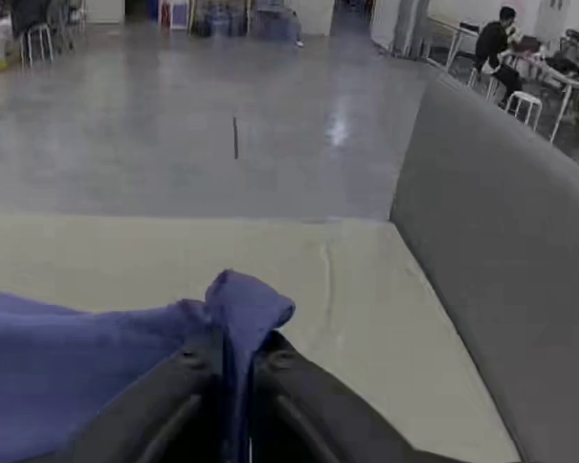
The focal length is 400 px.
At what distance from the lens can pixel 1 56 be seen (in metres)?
3.306

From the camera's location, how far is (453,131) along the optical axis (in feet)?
3.136

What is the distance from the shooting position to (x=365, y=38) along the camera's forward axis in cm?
701.5

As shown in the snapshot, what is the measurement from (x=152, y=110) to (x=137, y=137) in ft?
1.694

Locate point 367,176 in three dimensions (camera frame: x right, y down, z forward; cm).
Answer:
(52.0, -35.4, 260.5)

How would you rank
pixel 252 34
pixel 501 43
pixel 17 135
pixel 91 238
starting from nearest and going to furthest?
pixel 91 238 < pixel 17 135 < pixel 501 43 < pixel 252 34

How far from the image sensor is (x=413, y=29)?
566.2 centimetres

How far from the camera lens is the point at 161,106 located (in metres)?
3.074

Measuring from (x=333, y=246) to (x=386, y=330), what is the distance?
323 millimetres

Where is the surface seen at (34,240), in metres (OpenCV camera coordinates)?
(-0.724, 0.047, 0.986)

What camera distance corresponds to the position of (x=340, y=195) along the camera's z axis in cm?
237.3

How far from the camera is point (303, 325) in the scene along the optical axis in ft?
3.067

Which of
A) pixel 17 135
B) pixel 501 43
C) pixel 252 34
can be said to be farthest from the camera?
pixel 252 34

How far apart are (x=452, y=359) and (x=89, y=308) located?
86.9 cm

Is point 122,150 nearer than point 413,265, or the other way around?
point 413,265

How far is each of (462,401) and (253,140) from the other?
7.676 ft

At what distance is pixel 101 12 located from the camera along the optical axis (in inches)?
213.41

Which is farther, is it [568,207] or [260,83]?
[260,83]

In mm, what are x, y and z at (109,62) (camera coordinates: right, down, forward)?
(-2043, -1909, 3934)

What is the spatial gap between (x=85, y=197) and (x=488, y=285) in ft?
6.303

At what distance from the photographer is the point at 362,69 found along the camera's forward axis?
4892mm

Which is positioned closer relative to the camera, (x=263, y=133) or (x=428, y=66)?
(x=263, y=133)

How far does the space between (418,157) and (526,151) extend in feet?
1.362
